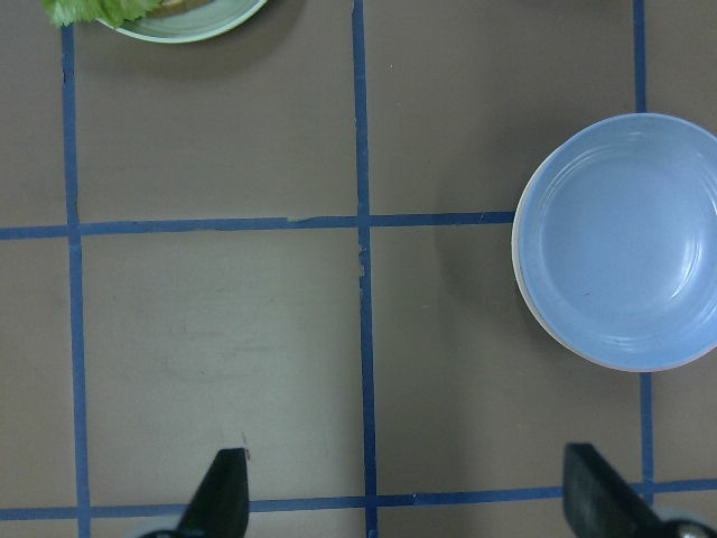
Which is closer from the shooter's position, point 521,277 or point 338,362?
point 521,277

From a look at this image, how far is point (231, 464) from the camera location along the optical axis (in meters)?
0.135

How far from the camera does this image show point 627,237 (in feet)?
1.457

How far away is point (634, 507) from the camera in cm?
11.3

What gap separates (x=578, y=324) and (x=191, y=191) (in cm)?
34.5

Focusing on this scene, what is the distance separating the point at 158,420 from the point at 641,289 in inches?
16.80

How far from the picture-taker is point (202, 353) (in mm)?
441

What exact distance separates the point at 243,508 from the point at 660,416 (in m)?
0.432

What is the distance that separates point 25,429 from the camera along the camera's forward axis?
17.23 inches

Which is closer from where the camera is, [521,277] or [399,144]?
[521,277]

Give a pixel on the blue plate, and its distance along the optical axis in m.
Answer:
[621,241], 0.444 m

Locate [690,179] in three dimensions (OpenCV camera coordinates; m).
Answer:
(0.277, -0.077, 0.436)

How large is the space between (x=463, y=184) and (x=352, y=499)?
0.287 metres

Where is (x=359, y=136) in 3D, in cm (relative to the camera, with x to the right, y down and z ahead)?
(-0.2, -11.5, 44.3)

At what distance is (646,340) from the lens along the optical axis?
1.430ft

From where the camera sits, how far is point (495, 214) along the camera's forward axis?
1.469 ft

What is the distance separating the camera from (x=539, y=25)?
1.464ft
